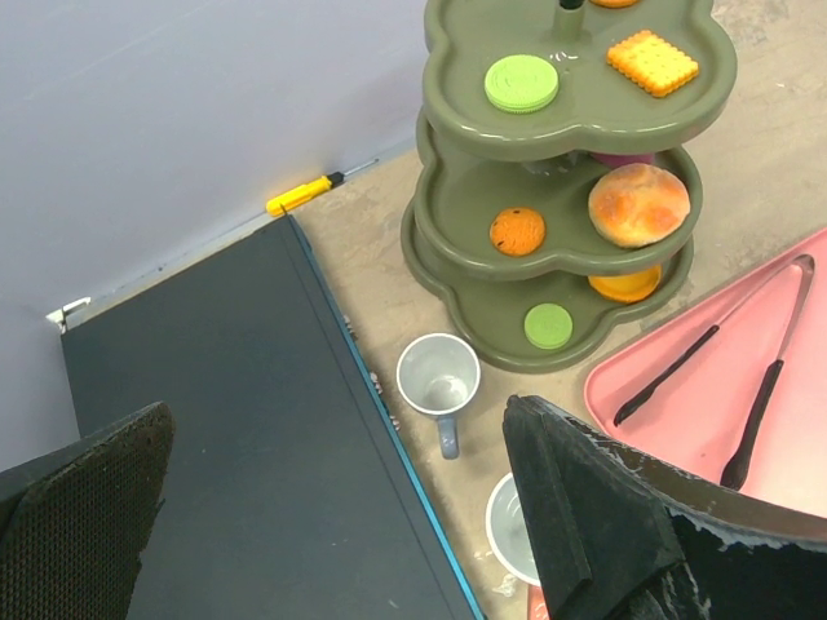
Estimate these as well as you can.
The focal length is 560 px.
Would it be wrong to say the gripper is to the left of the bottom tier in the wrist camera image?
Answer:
no
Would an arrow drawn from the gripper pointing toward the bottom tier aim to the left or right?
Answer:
right
